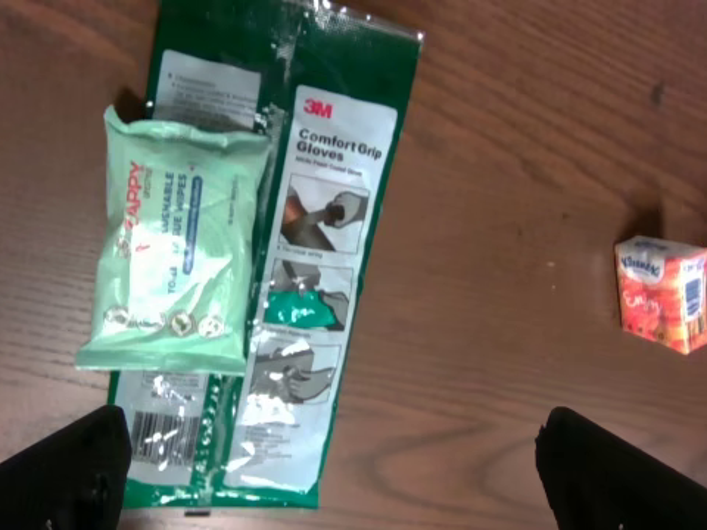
(1) Estimate the actual length of the red packet.
Solution: 7.4 cm
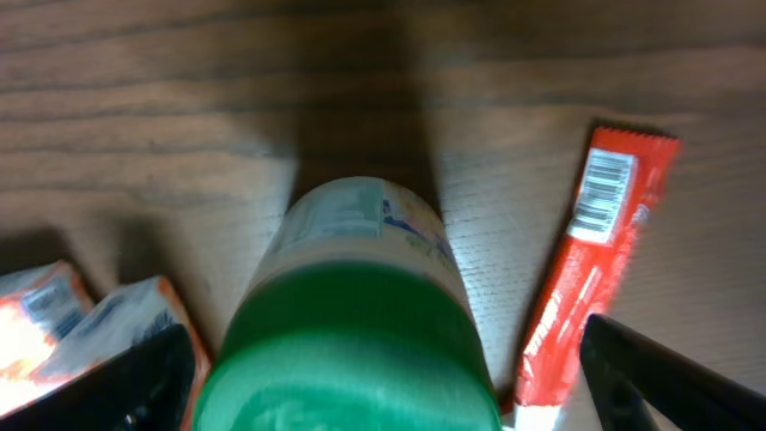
(2) Estimate the actual length of the barcode near x=607, y=175.
Solution: 3.3 cm
